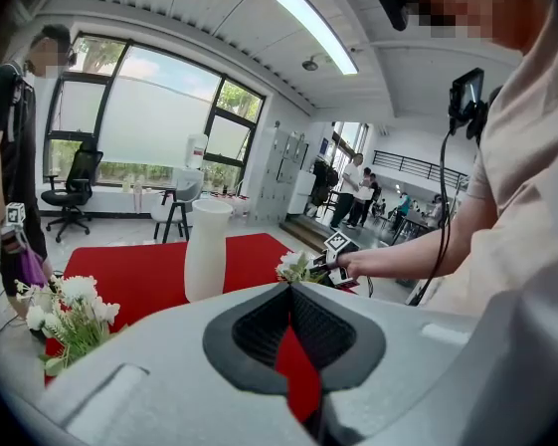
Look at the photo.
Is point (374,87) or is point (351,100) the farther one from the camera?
Point (351,100) is deeper.
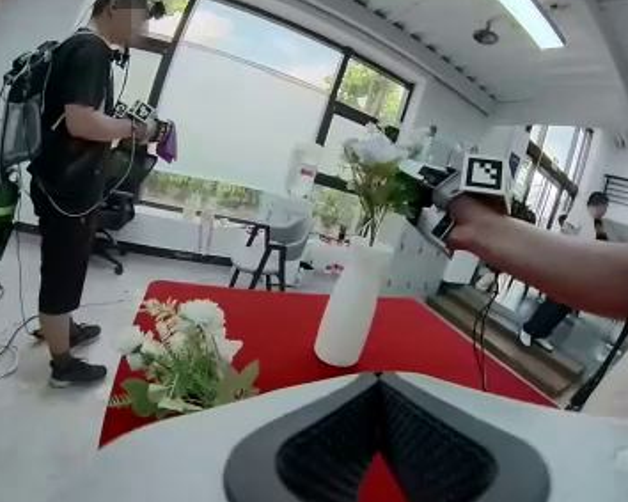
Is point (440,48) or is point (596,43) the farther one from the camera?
Point (440,48) is deeper.
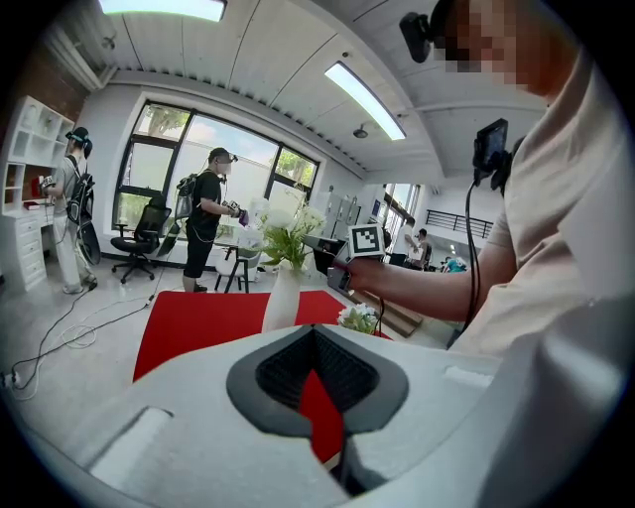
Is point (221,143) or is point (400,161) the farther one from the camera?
Point (400,161) is deeper.
